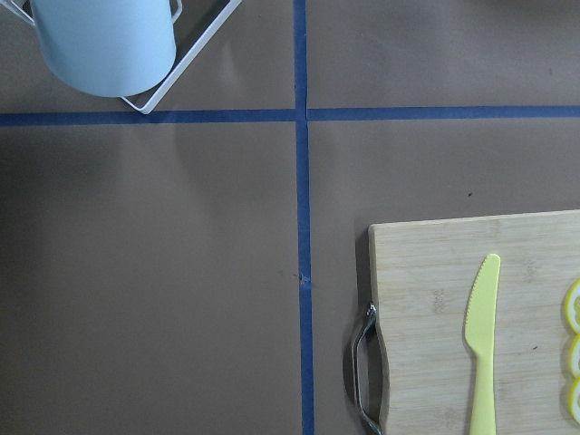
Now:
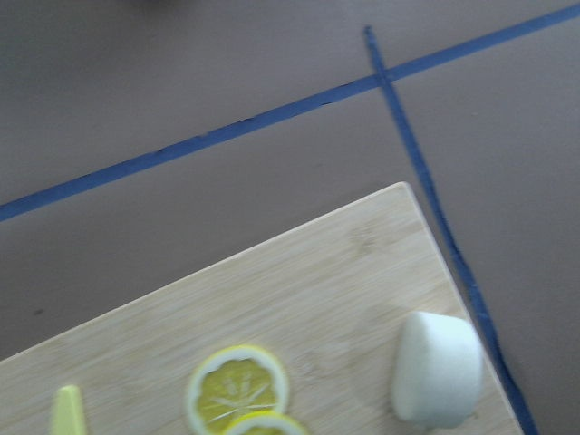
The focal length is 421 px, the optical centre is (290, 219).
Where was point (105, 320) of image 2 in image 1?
[531, 218]
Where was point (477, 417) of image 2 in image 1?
out of view
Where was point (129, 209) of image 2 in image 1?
[555, 143]
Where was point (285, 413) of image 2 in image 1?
out of view
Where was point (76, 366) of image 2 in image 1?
[503, 243]
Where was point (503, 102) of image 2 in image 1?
out of view
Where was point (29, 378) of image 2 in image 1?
[470, 238]
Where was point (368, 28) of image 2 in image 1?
out of view
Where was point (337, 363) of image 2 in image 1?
out of view
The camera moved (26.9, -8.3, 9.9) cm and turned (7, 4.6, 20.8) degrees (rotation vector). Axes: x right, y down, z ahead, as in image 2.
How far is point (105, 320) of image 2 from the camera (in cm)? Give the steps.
In image 1: (531, 218)
Lens distortion: small
Without the rotation = (531, 218) rotated by (-7, -4.6, -20.8) degrees = (481, 191)
Parallax in x = 481 - 105 = 376 px
Pixels from centre = 481 - 290 = 191 px
Depth = (focal length · move right - pixels from centre · move ahead) / parallax = (421 · 26.9 - 191 · 9.9) / 376 = (11324.9 - 1890.9) / 376 = 9434 / 376 = 25.1 cm
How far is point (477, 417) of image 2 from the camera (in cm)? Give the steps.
In image 1: out of view, so can't triangulate
Depth ≈ 26.6 cm
